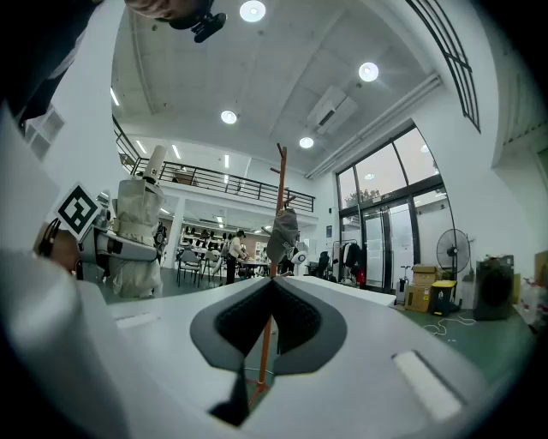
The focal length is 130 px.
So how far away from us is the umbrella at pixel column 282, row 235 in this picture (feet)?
1.9 feet, roughly.

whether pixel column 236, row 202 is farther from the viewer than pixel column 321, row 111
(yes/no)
Yes

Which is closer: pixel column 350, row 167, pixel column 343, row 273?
Pixel column 343, row 273, I think.

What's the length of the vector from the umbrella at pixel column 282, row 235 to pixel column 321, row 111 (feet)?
About 14.1 feet apart.

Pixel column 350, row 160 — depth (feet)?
It's roughly 13.9 feet from the lens.

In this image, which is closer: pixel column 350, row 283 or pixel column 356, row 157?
Pixel column 350, row 283.

